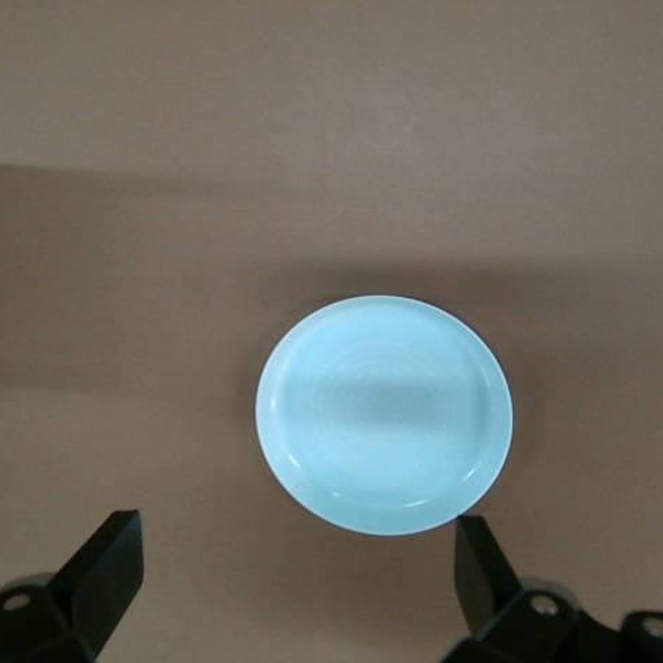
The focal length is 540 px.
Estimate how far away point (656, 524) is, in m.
0.40
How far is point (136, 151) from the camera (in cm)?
38.6
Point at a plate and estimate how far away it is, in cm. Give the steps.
Location: (386, 415)
Opposite edges: (256, 415), (511, 415)
Apparent span = 511 - 256 = 255 px
Real span ≈ 18.6 cm
Depth = focal length * real span / apparent span = 540 * 18.6 / 255 = 39.4 cm
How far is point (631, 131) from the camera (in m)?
0.34
